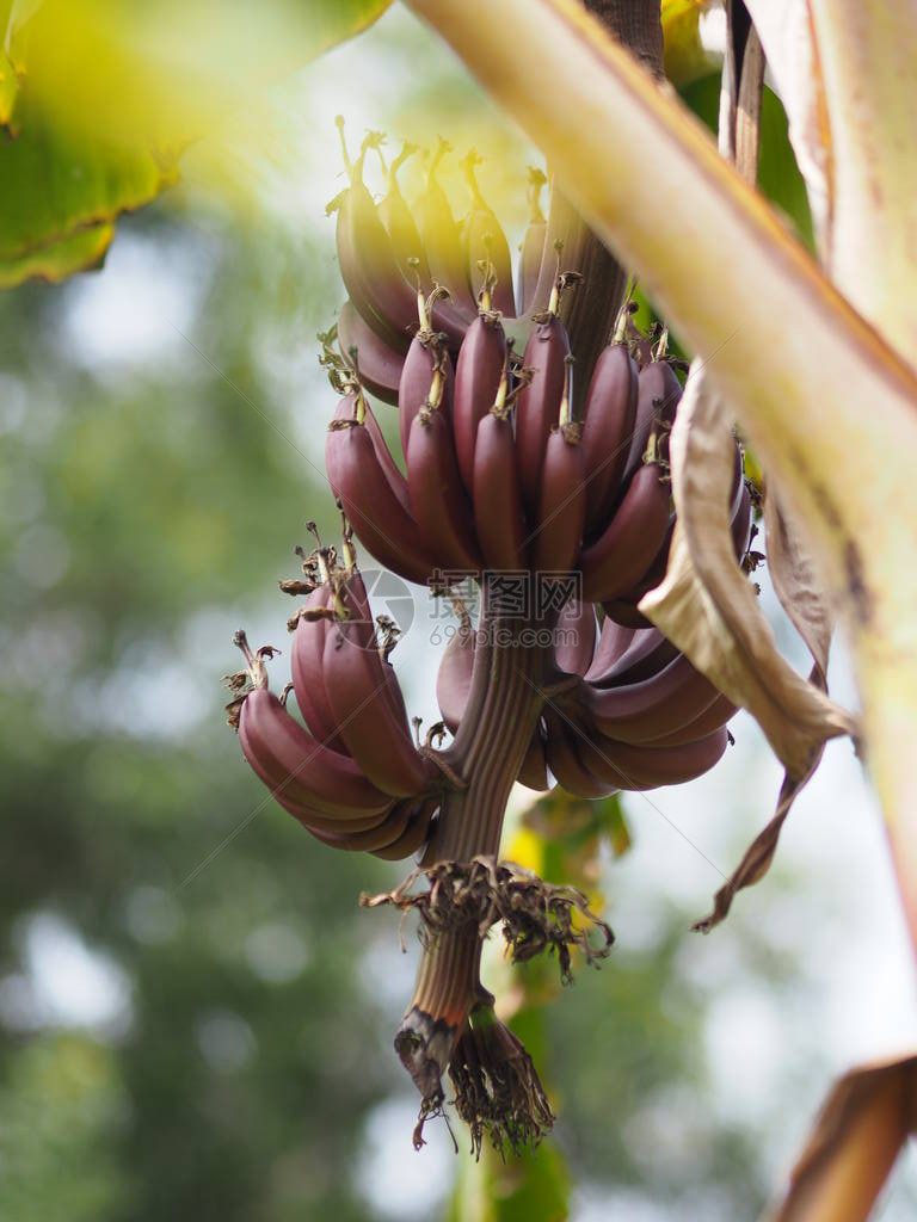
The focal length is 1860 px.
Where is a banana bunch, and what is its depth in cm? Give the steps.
Position in the image: (479, 528)
Endpoints: (420, 846), (474, 156)
Size in pixels = sqrt((474 - 420)^2 + (846 - 156)^2) = 692 px
Physical size: about 49.5 cm
Distance = focal length * physical size / size in pixels = 1860 * 49.5 / 692 = 133.0 cm
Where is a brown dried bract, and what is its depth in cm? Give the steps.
Position in the image: (504, 906)
Endpoints: (362, 896), (611, 934)
Size in pixels = sqrt((611 - 362)^2 + (934 - 896)^2) = 252 px
Physical size: about 16.5 cm
Distance = focal length * physical size / size in pixels = 1860 * 16.5 / 252 = 121.8 cm
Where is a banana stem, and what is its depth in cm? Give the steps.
Position in the image: (472, 833)
Endpoints: (424, 1105), (516, 621)
Size in pixels = sqrt((516 - 424)^2 + (1105 - 621)^2) = 493 px
Physical size: about 34.0 cm
Distance = focal length * physical size / size in pixels = 1860 * 34.0 / 493 = 128.3 cm
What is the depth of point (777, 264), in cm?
94.7
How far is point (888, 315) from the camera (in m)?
0.99
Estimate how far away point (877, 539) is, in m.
0.92
